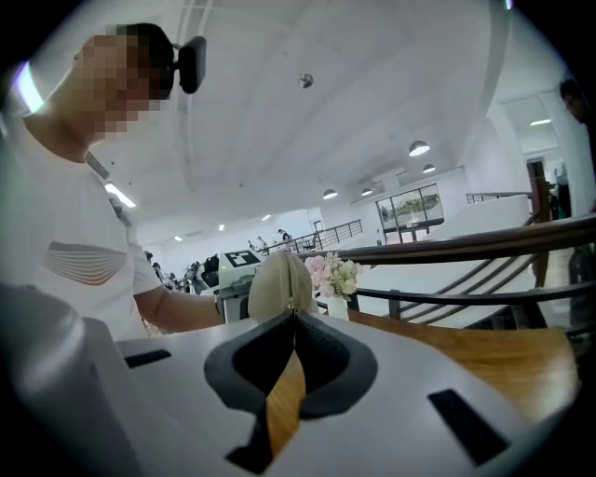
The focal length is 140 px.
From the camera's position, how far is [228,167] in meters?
3.264

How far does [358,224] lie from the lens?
6.624 metres

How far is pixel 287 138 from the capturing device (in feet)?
9.485

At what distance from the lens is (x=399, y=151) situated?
3.711 metres

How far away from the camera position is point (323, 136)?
3.032 meters

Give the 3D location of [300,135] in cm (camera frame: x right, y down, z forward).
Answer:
(9.0, -251.5, 288.1)

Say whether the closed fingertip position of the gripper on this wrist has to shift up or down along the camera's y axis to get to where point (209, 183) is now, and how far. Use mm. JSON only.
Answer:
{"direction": "up", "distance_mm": 1782}

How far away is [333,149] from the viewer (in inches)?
141.12

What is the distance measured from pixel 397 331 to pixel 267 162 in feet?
13.933

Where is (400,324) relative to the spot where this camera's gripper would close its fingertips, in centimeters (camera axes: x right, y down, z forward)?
(41.1, 26.9, 31.7)

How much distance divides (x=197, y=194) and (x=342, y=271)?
475.1 cm

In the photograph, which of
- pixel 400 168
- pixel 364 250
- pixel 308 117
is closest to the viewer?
pixel 364 250

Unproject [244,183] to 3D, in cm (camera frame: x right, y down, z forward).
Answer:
(-164.4, -181.4, 411.5)

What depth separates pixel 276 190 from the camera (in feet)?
15.702

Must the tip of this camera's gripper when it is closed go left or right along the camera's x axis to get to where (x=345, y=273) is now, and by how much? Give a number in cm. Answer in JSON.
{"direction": "right", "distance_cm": 15.9}

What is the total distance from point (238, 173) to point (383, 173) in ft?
17.953

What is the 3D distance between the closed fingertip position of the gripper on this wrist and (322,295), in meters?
0.317

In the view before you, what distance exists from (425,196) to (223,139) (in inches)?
290.03

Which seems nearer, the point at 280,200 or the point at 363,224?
the point at 280,200

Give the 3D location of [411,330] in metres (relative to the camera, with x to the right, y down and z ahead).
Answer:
(0.413, 0.320, 0.372)

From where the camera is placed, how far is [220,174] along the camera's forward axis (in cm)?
342.7

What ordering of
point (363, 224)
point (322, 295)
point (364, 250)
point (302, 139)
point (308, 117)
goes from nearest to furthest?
point (322, 295), point (364, 250), point (308, 117), point (302, 139), point (363, 224)

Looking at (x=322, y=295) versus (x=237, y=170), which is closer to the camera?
(x=322, y=295)

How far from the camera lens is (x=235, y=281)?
20.7 centimetres

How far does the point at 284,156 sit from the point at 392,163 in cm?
419.4

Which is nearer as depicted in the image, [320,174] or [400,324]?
[400,324]

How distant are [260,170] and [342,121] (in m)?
2.585
